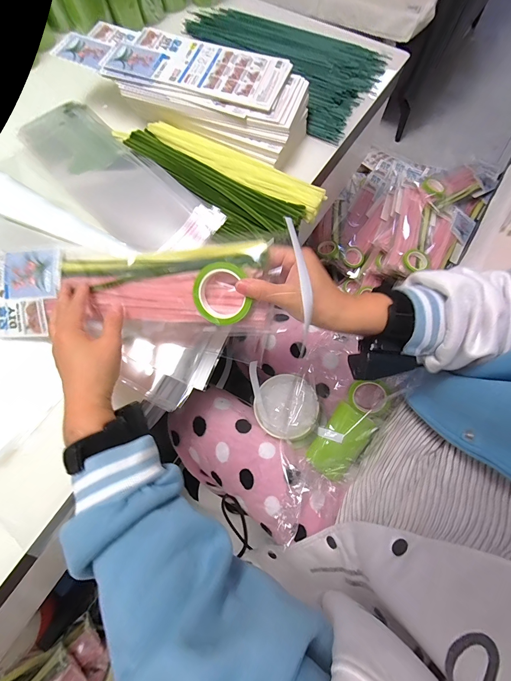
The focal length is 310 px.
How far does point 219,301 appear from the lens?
318 mm

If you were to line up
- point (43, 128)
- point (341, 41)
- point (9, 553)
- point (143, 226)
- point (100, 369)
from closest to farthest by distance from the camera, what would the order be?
point (100, 369) < point (9, 553) < point (143, 226) < point (43, 128) < point (341, 41)

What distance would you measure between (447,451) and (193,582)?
28.4cm

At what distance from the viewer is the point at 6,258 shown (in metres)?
0.398

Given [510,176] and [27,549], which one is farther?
[510,176]

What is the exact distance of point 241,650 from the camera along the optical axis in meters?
0.186

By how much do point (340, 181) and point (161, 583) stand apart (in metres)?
1.152

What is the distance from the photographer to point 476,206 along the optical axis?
969 millimetres

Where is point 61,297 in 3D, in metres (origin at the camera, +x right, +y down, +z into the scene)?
(-0.218, -0.048, 0.349)

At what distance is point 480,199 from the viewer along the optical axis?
0.951 meters

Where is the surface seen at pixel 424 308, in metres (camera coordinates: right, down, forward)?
(0.166, -0.031, 0.305)

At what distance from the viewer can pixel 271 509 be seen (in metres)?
0.438

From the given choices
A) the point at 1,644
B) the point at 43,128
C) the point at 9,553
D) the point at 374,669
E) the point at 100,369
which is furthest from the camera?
the point at 1,644

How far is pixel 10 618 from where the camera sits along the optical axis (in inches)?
29.50

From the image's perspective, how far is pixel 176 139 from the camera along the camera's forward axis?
493 mm

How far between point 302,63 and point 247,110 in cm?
22.5

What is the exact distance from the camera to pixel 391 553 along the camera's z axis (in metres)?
0.270

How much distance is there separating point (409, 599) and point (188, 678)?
15.6 cm

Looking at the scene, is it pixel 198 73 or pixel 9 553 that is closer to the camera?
pixel 9 553

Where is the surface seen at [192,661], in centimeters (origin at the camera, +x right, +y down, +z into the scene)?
(-3.7, 18.8, 18.2)

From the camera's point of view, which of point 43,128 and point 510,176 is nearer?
point 43,128

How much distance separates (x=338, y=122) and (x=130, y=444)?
0.591 metres

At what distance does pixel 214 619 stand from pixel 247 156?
55.3 centimetres
